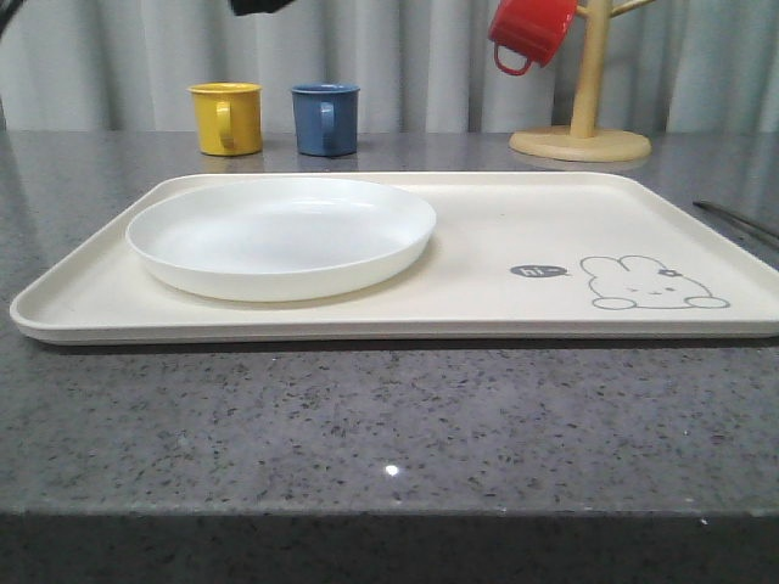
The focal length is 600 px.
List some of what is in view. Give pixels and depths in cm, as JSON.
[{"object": "red enamel mug", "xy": [536, 29], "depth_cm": 60.5}, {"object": "blue enamel mug", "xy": [325, 121], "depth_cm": 60.5}, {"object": "yellow enamel mug", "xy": [228, 114], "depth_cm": 60.2}, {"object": "grey pleated curtain", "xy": [67, 66], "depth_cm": 74.2}, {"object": "wooden mug tree stand", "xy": [582, 141], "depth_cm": 66.2}]
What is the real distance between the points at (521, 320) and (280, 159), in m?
0.589
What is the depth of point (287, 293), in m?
0.294
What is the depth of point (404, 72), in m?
0.803
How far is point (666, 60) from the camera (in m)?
0.801
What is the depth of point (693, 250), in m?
0.371
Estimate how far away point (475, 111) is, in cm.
82.1
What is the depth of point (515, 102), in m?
0.761
